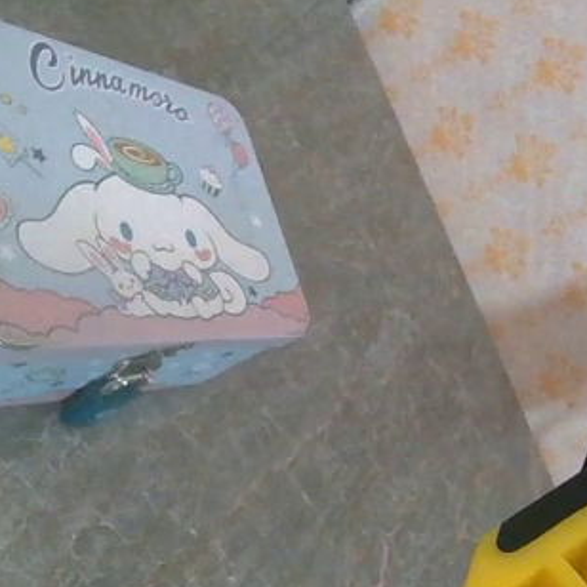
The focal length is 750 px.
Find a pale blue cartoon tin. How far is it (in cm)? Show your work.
Location: (54, 218)
Edge pixels: (11, 25), (97, 387)
Size in the image = √((97 - 11)² + (387 - 25)²) = 372 px
Physical size ≈ 14.1 cm
Depth = focal length · physical size / size in the image = 750 · 14.1 / 372 = 28.4 cm
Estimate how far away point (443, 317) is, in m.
0.677
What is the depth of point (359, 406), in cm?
51.1
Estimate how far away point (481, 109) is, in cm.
77.5
